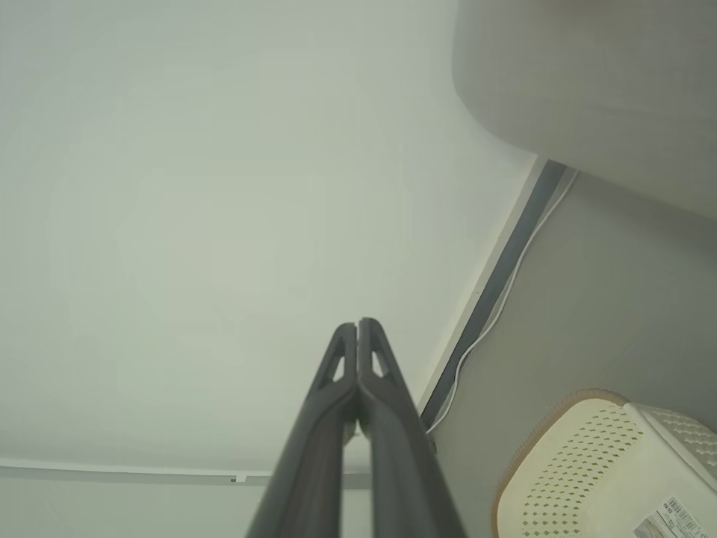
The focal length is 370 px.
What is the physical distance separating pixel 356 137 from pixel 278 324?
39.8cm

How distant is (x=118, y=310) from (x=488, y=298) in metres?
0.768

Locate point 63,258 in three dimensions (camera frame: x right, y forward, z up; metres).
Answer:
(-0.516, 0.627, 0.019)

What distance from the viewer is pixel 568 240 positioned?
678 millimetres

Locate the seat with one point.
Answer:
[662, 98]

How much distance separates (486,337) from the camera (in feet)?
2.762

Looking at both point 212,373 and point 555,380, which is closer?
point 555,380

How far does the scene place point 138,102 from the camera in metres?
0.557

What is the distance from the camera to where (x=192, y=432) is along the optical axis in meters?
0.836

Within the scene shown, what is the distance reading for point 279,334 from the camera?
2.544 feet

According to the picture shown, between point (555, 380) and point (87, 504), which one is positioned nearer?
point (555, 380)

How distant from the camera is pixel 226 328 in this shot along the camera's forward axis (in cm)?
74.5

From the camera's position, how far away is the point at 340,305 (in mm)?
775

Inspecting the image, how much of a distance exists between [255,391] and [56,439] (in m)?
0.461

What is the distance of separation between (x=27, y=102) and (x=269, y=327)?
52.5cm

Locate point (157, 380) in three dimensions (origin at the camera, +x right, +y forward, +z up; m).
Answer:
(-0.435, 0.763, -0.240)

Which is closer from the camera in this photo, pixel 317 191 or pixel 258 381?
pixel 317 191

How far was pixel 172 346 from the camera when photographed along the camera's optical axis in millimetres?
736

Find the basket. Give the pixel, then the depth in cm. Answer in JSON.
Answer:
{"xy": [594, 471], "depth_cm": 46.8}
